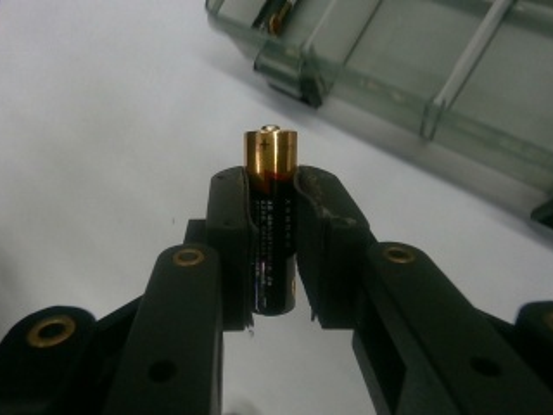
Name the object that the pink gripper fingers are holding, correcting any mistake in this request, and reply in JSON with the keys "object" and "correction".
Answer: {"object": "battery", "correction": "The gripper fingers are black, not pink."}
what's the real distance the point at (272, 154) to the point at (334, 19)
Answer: roughly 0.081 m
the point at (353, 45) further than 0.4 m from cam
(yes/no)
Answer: No
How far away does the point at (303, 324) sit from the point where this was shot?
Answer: Approximately 0.166 m.
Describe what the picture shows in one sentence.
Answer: A black gripper holds a black and gold battery upright between its fingers, with a clear compartmented plastic box at the top right on a pale surface.
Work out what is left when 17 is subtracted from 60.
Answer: 43 is left.
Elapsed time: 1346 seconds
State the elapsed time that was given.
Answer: The elapsed time given is 1346 seconds.
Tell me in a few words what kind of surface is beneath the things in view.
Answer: A plain, pale whitish surface.
